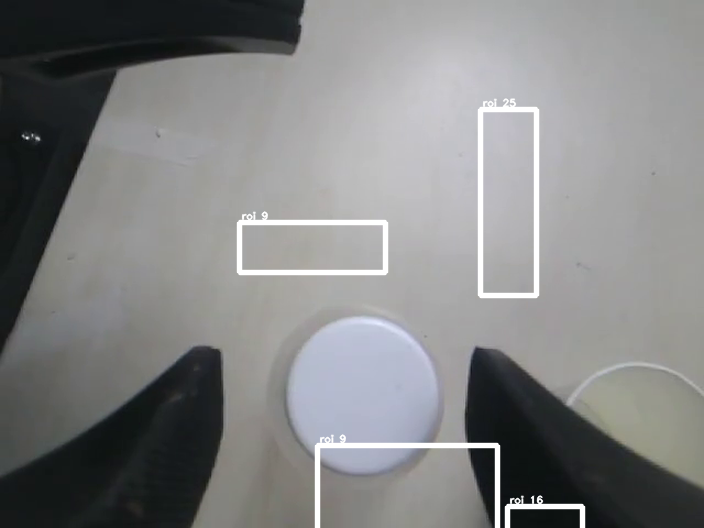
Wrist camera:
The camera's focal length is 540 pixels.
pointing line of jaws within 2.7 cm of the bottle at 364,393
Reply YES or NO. YES
